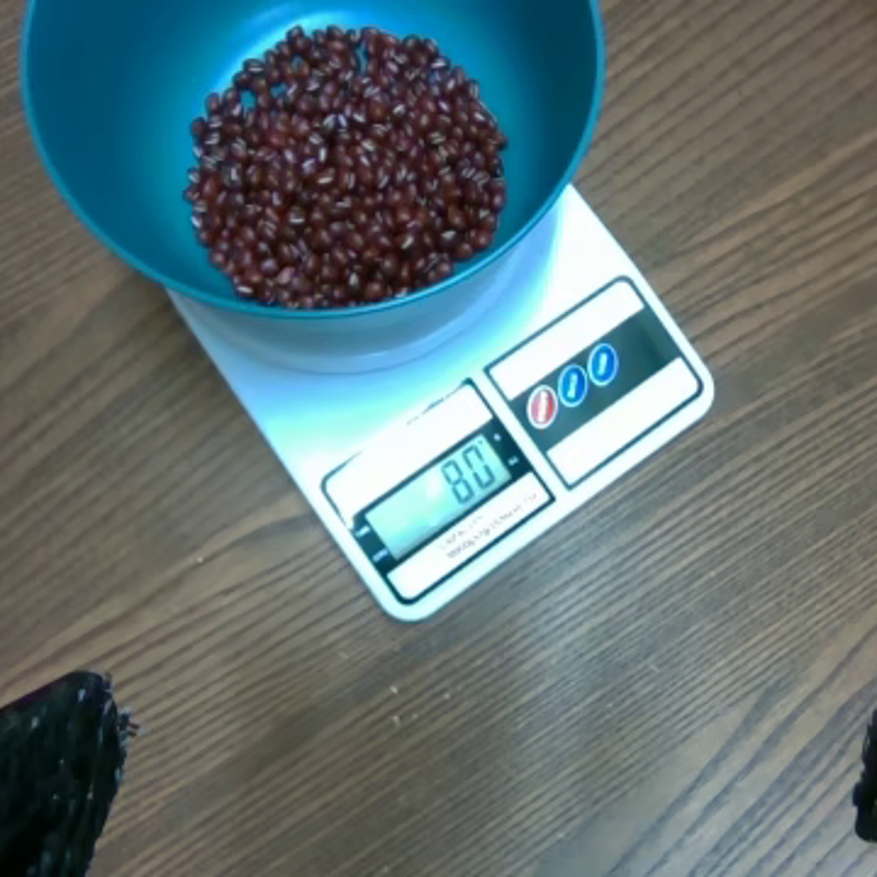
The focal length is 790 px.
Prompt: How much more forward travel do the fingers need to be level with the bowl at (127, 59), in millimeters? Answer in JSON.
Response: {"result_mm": 220}

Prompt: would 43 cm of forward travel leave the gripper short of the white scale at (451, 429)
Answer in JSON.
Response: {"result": false}

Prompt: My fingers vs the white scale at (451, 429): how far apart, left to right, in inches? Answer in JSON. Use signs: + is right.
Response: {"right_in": -0.8}

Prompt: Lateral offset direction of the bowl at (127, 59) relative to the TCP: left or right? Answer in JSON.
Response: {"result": "left"}

